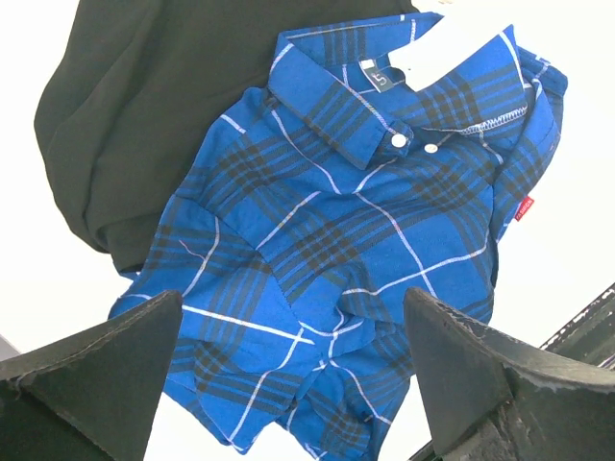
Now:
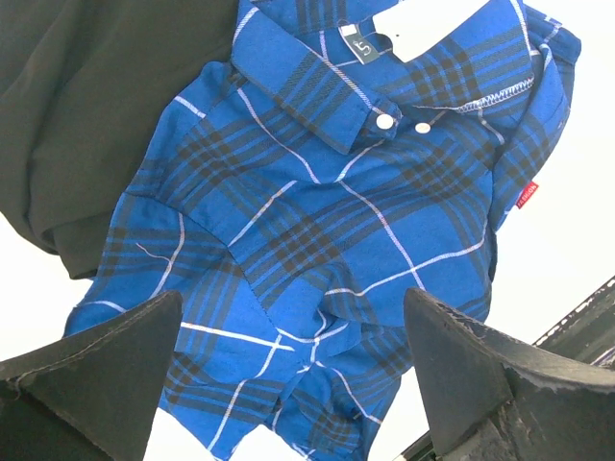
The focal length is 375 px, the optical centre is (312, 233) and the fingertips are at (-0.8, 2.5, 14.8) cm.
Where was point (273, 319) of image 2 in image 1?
[296, 313]
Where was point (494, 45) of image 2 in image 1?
[492, 78]
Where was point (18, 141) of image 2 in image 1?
[86, 149]
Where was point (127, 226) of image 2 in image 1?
[173, 224]
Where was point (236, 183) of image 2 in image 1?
[266, 193]
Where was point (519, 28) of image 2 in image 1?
[513, 65]
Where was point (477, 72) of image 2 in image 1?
[478, 100]
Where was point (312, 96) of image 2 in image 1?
[336, 118]
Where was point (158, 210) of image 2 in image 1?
[198, 213]
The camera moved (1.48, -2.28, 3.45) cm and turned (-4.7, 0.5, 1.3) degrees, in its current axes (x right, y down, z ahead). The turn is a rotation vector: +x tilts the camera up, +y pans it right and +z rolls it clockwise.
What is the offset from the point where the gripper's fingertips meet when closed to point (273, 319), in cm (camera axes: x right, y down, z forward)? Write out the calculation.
In image 1: (296, 313)
Lens distortion: small
Without the rotation = (296, 313) rotated by (4.7, -0.5, -1.3) degrees = (294, 282)
Parallax in y = 282 - 319 = -37 px
Pixels from centre = 282 - 233 = 49 px
Depth = (focal length * move down - pixels from centre * move ahead) / parallax = (375 * (-2.28) - 49 * 3.45) / (-37) = (-855 - 169.05) / (-37) = -1024.05 / (-37) = 27.7 cm
Right of the camera = (x - centre x) * depth / focal length = (273 - 312) * 27.7 / 375 = -2.9 cm
Down from the camera = (y - centre y) * depth / focal length = (319 - 233) * 27.7 / 375 = 6.4 cm
From the fingertips = (right, down, depth) - fingertips = (-2.9, 6.4, 27.7) - (-0.8, 2.5, 14.8) = (-2.1, 3.9, 12.9) cm
Between the fingers? no
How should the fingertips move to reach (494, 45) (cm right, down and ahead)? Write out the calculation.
In image 1: (492, 78)
Lens distortion: small
Without the rotation = (492, 78) rotated by (4.7, -0.5, -1.3) degrees = (491, 37)
Parallax in y = 37 - 45 = -8 px, too small to triangulate
Depth by eye ≈ 24.9 cm
Right of the camera ≈ 12.3 cm
Down from the camera ≈ -12.7 cm
From the fingertips = (right, down, depth) - fingertips = (12.3, -12.7, 24.9) - (-0.8, 2.5, 14.8) = (13.1, -15.2, 10.1) cm
Between the fingers? no
